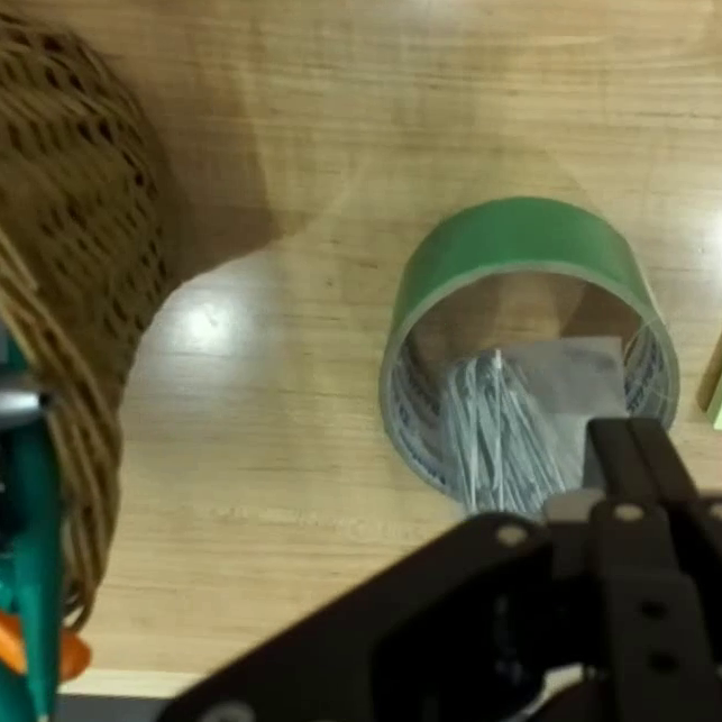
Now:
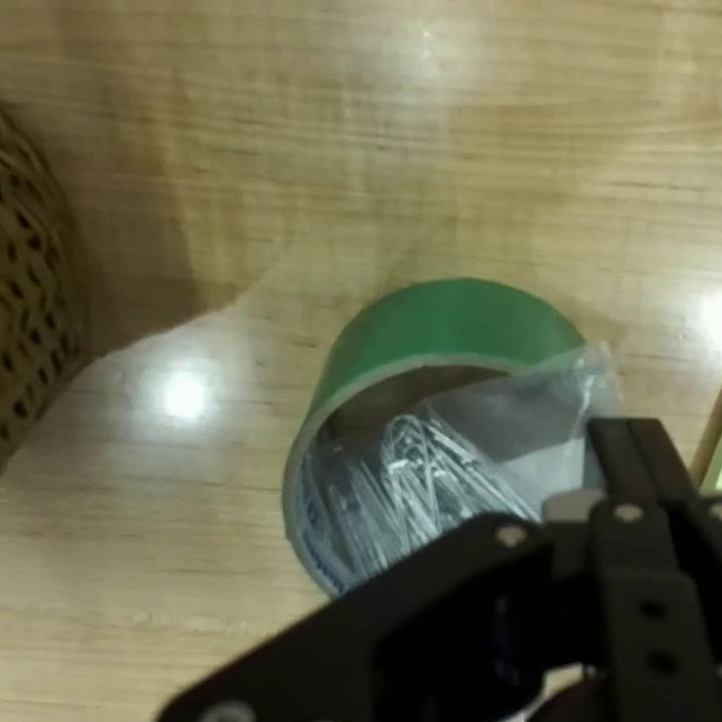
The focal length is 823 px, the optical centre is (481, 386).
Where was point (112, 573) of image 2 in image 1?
[200, 471]
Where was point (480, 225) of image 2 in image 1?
[520, 154]
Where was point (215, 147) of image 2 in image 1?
[286, 90]
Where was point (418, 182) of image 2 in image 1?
[466, 117]
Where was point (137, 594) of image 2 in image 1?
[221, 490]
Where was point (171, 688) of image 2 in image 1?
[251, 573]
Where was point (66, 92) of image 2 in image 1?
[156, 44]
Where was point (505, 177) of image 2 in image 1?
[543, 111]
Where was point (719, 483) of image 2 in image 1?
out of view
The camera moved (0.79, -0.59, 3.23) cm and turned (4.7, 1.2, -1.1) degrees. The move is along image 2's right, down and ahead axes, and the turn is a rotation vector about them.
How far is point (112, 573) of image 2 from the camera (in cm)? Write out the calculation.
Match in image 1: (200, 471)
Lens distortion: small
Corrected for the turn = (200, 471) rotated by (-4.7, -1.2, 1.1) degrees = (175, 535)
Shift in x = 175 - 112 = 63 px
Pixels from centre = 175 - 481 = -306 px
Depth = (focal length * move right - pixels from centre * move ahead) / shift = (823 * 0.79 - (-306) * 3.23) / 63 = (650.17 - (-988.38)) / 63 = 1638.55 / 63 = 26.0 cm
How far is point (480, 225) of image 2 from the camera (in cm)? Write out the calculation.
Match in image 1: (520, 154)
Lens distortion: small
Corrected for the turn = (520, 154) rotated by (-4.7, -1.2, 1.1) degrees = (506, 226)
Shift in x = 506 - 480 = 26 px
Pixels from centre = 506 - 481 = 25 px
Depth = (focal length * move right - pixels from centre * move ahead) / shift = (823 * 0.79 - 25 * 3.23) / 26 = (650.17 - 80.75) / 26 = 569.42 / 26 = 21.9 cm
